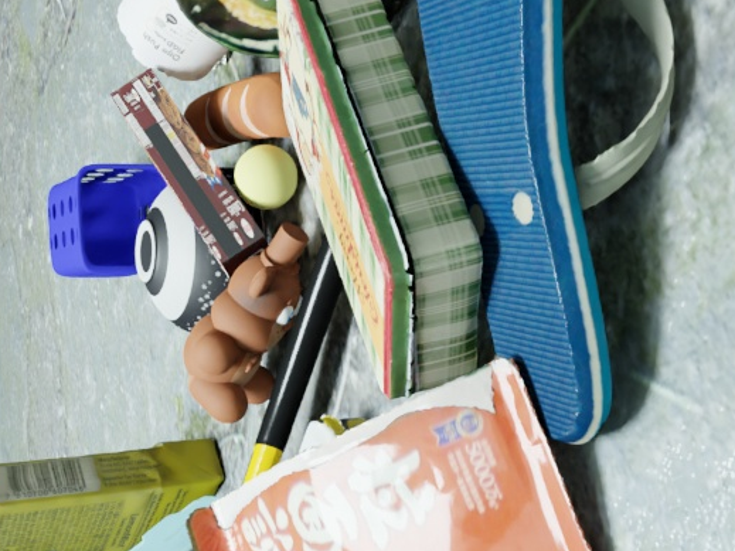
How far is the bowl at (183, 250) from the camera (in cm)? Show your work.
Endpoints: (143, 217), (206, 313)
Actual size ≈ 8.1 cm
Size in pixels = √((206 - 143)² + (313 - 217)²) = 115 px
Focal length ≈ 1300 px
Depth = focal length × actual size / size in pixels = 1300 × 8.1 / 115 = 91.6 cm
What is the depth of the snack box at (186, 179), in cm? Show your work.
Endpoints: (131, 79), (246, 257)
Actual size ≈ 13.7 cm
Size in pixels = √((246 - 131)² + (257 - 79)²) = 212 px
Depth = focal length × actual size / size in pixels = 1300 × 13.7 / 212 = 84.0 cm
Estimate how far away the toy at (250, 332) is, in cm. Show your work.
Endpoints: (283, 222), (220, 423)
Actual size ≈ 13.3 cm
Size in pixels = √((283 - 220)² + (423 - 222)²) = 211 px
Depth = focal length × actual size / size in pixels = 1300 × 13.3 / 211 = 81.9 cm
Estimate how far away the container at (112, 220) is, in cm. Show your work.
Endpoints: (51, 187), (165, 187)
Actual size ≈ 9.2 cm
Size in pixels = 165 - 51 = 114 px
Depth = focal length × actual size / size in pixels = 1300 × 9.2 / 114 = 104.9 cm
